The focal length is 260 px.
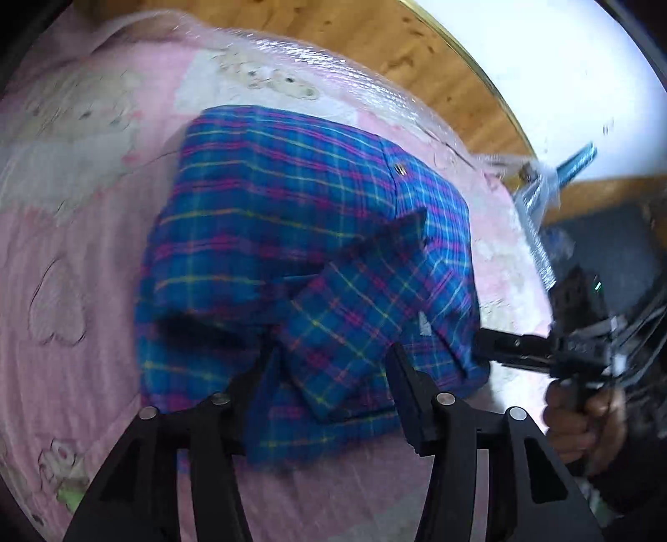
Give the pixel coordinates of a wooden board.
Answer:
(417, 53)

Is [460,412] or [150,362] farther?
[150,362]

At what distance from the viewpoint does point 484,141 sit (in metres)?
0.57

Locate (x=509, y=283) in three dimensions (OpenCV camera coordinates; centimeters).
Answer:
(33.7, 0.6, 40.6)

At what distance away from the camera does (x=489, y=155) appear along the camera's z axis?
618mm

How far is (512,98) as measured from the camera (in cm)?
41.6

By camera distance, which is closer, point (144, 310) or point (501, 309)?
point (144, 310)

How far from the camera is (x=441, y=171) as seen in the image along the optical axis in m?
0.42

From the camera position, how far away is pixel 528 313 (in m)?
0.42

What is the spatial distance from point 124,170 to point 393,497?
13.55 inches

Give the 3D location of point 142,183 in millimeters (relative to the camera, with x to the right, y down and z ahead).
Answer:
(-143, -73, 143)

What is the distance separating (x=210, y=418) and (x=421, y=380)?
74 mm

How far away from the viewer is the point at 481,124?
51.2cm

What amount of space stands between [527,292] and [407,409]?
1.829 feet

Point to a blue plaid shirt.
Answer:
(299, 233)

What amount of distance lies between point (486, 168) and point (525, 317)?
492mm

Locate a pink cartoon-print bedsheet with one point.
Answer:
[83,259]

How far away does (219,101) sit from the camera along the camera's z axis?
8.31 inches

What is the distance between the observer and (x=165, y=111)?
0.17 metres

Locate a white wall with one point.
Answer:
(563, 63)

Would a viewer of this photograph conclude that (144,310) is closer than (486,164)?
Yes
